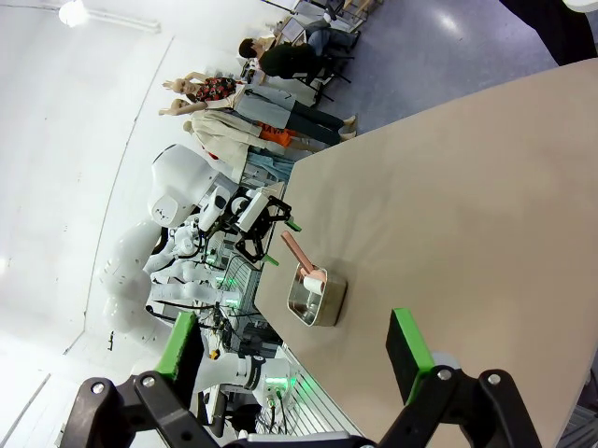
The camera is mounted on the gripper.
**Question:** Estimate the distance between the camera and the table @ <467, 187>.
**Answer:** approximately 0.46 meters

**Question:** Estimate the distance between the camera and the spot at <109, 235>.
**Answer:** approximately 4.55 meters

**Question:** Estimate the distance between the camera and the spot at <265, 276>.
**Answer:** approximately 1.26 meters

